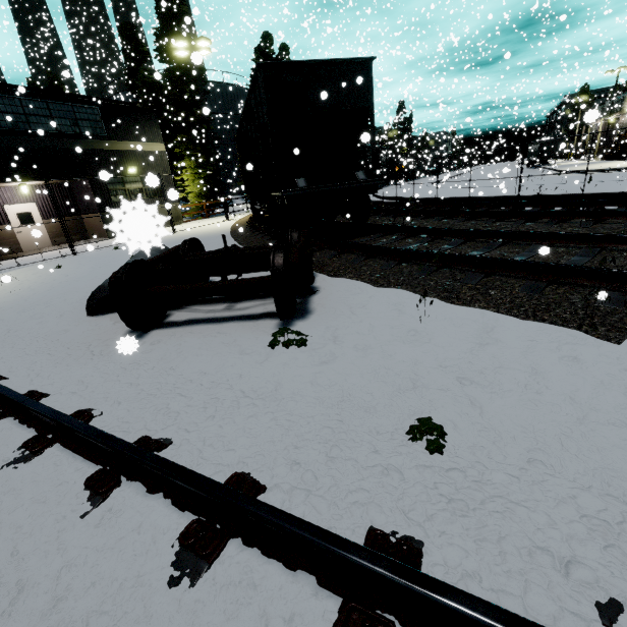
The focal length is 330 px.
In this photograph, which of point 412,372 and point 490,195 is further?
point 490,195

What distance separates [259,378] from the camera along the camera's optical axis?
3139 millimetres

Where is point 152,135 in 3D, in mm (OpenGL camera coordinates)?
(-10973, 12072, -22070)

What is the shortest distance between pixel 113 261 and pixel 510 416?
12614mm

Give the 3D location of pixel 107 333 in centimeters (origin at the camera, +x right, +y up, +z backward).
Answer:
(-303, -29, -476)

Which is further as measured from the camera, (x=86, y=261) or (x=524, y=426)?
(x=86, y=261)

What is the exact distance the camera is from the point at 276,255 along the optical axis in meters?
4.07

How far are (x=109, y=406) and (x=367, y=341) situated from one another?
253 centimetres

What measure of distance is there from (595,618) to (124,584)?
73.4 inches

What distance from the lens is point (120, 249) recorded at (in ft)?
46.4

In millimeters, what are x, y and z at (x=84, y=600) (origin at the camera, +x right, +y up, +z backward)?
(-1005, -1260, -1426)

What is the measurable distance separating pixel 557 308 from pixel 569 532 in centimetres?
290

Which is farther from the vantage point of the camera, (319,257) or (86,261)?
(86,261)

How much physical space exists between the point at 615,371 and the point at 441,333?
4.63 feet

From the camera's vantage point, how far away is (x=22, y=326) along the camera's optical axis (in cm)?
555

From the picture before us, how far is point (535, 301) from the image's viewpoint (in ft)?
12.8

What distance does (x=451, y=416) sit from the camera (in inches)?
92.5

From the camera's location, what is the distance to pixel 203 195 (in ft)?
91.6

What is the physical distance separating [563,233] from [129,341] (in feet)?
22.5

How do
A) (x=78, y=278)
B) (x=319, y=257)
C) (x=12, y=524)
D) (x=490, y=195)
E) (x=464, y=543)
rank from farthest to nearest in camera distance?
(x=490, y=195) > (x=78, y=278) > (x=319, y=257) > (x=12, y=524) > (x=464, y=543)

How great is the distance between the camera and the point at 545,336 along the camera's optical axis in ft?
10.7

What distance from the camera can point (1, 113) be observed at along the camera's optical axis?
50.8ft

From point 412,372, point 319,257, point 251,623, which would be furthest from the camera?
point 319,257
